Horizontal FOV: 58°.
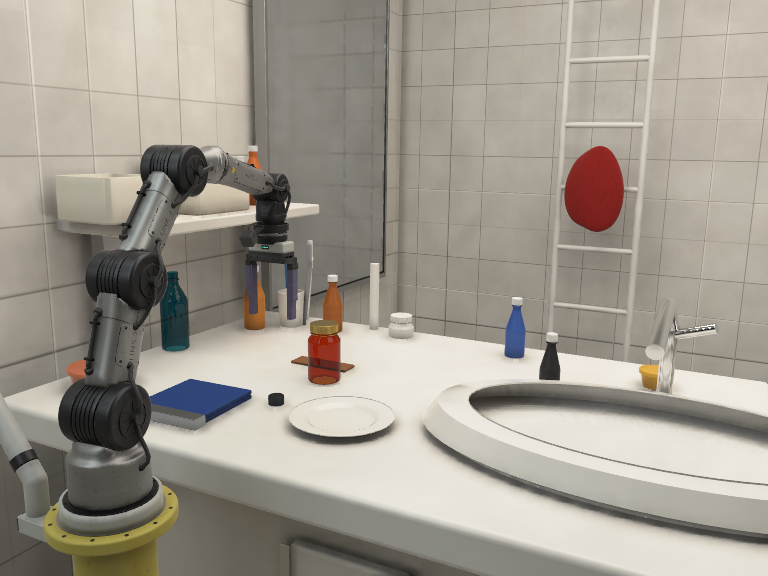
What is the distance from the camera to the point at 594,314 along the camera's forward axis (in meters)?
2.886

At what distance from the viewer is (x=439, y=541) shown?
3.190ft

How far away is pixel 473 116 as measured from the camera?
2975 millimetres

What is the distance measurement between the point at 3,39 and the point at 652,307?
7.795 ft

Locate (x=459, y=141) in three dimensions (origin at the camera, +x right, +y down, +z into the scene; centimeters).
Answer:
(33.0, -64.0, 302.2)

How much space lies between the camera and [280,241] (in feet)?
4.296

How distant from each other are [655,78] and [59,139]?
83.18 inches

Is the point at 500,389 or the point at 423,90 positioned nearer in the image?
the point at 500,389

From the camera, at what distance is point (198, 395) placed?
1.383 metres

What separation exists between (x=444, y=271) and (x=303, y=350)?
1494 mm

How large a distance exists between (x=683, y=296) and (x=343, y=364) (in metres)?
1.679

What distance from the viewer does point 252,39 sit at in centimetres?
214.5

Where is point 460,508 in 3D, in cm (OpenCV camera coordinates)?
(11.1, 31.9, 100.1)

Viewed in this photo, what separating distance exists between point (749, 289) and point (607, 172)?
0.706 metres

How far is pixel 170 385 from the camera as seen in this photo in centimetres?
149.4

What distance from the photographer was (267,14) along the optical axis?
2113mm

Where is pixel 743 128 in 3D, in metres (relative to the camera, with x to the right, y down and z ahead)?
(1.314, -0.583, 2.528)

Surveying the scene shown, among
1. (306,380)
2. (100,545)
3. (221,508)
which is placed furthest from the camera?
(306,380)

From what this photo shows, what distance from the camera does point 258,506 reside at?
3.663 ft

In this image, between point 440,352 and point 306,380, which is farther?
point 440,352

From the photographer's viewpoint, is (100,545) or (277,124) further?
(277,124)

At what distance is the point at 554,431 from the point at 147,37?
1385mm

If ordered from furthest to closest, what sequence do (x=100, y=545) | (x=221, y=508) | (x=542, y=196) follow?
(x=542, y=196) > (x=221, y=508) > (x=100, y=545)
